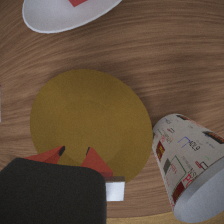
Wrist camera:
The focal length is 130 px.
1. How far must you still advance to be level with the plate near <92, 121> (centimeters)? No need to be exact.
5 centimetres
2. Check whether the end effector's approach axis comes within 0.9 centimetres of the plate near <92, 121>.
no
